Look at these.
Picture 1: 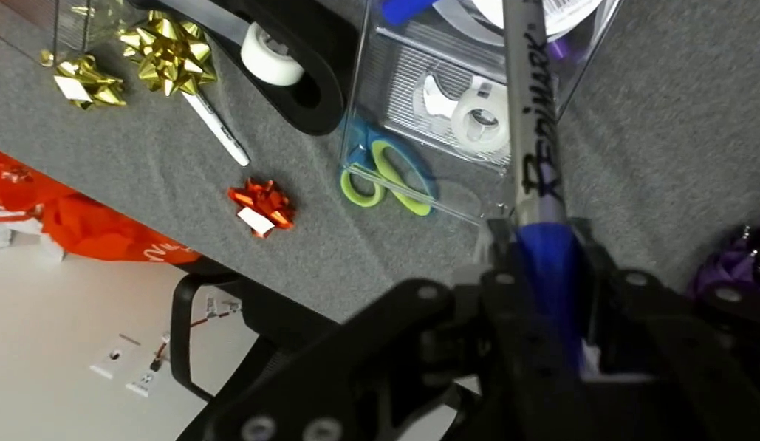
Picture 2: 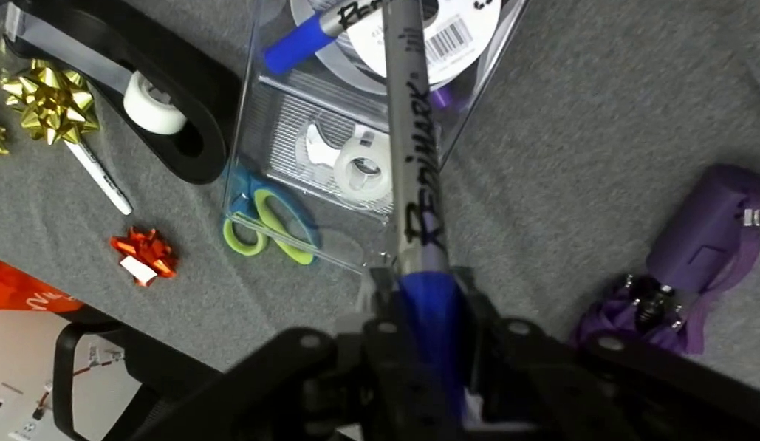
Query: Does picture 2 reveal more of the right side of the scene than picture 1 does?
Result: Yes.
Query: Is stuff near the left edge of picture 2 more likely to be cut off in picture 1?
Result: No.
